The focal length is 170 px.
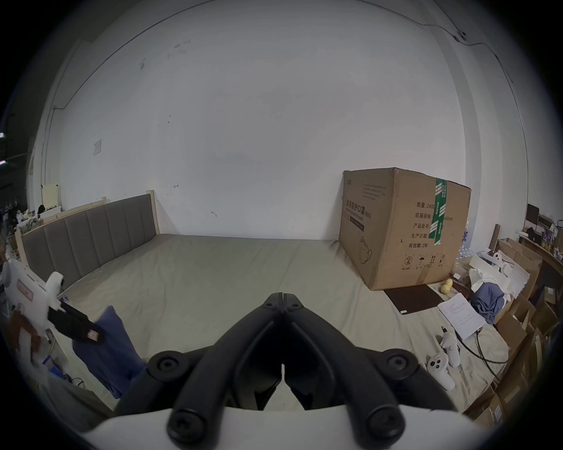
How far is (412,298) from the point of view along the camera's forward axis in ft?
1.641

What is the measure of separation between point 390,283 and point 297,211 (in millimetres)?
745

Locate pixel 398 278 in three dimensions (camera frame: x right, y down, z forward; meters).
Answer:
(0.502, 0.225, 0.575)

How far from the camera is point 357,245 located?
80.8 cm

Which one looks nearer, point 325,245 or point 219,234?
point 325,245

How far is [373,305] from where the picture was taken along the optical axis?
507mm

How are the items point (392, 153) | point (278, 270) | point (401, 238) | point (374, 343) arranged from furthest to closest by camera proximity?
point (392, 153) → point (278, 270) → point (401, 238) → point (374, 343)

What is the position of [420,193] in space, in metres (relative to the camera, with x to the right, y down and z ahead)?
(0.521, -0.120, 0.473)

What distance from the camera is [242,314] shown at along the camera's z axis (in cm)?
48.7

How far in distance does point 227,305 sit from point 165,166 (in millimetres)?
1201

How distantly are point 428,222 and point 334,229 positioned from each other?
2.313 ft

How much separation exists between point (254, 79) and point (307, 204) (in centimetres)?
100.6

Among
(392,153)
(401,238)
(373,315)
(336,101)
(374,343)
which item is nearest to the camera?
(374,343)

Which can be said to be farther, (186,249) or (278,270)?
(186,249)

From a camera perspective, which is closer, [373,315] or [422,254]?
[373,315]

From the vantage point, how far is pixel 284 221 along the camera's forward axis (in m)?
1.171

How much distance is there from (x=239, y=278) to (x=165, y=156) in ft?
3.756

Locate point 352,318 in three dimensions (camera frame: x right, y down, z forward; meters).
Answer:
(0.233, 0.304, 0.460)

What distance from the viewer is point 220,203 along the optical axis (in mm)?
1154

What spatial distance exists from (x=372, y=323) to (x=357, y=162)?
0.993 m

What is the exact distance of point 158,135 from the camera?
1.008 metres

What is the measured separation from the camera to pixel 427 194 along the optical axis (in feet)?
1.546

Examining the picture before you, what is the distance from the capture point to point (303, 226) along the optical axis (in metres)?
1.175
